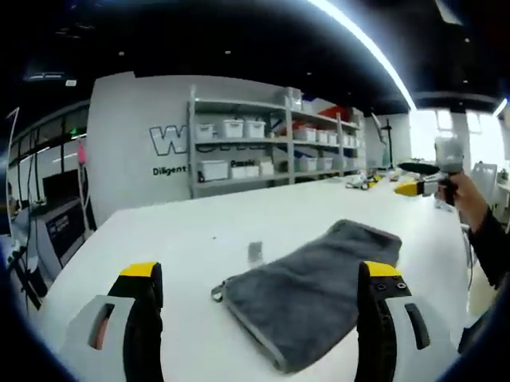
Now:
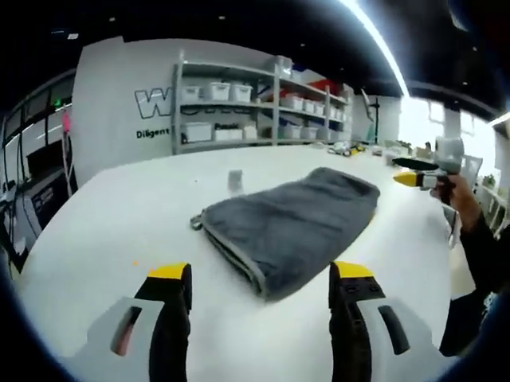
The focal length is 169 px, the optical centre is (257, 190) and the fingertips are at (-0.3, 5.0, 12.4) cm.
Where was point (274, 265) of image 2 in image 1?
[294, 348]
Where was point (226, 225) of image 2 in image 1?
[248, 305]
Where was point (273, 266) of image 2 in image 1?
[293, 348]
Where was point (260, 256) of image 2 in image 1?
[280, 340]
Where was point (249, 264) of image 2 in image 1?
[271, 348]
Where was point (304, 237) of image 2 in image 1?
[324, 315]
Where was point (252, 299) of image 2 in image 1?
[273, 373]
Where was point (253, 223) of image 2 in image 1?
[273, 301]
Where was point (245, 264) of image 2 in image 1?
[266, 348]
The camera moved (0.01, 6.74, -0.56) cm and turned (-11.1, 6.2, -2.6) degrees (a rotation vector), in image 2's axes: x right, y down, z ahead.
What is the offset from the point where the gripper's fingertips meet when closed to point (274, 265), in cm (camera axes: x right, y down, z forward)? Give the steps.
Match in image 1: (294, 348)
Lens distortion: too large to triangulate
Depth: about 15.3 cm
Right of the camera: about 1.6 cm
Down from the camera: about 7.3 cm
From the fingertips = (right, down, depth) - fingertips = (1.6, 7.3, 15.3) - (-0.3, 5.0, 12.4) = (1.9, 2.3, 2.9) cm
If I closed now, would that point be between the fingertips? no
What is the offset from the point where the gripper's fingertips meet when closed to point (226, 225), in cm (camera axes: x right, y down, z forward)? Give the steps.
Match in image 1: (248, 305)
Lens distortion: too large to triangulate
Depth: about 21.7 cm
Right of the camera: about -4.1 cm
Down from the camera: about 4.6 cm
From the fingertips = (right, down, depth) - fingertips = (-4.1, 4.6, 21.7) - (-0.3, 5.0, 12.4) = (-3.8, -0.4, 9.3) cm
If I closed now, would that point be between the fingertips? no
